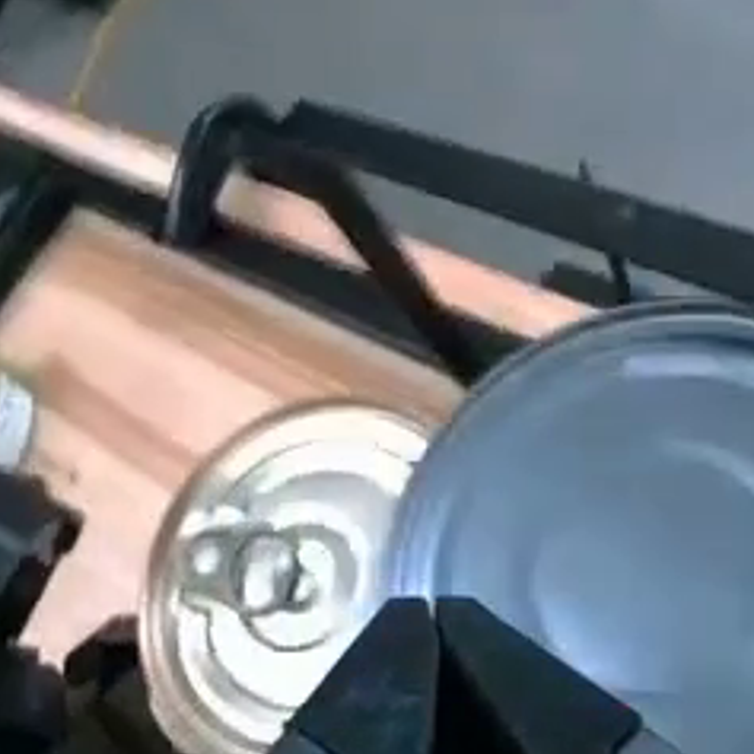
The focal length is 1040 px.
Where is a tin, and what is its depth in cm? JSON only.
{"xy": [272, 539], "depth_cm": 23.2}
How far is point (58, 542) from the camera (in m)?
0.26
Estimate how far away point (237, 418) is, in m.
0.43
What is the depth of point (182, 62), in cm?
194.8
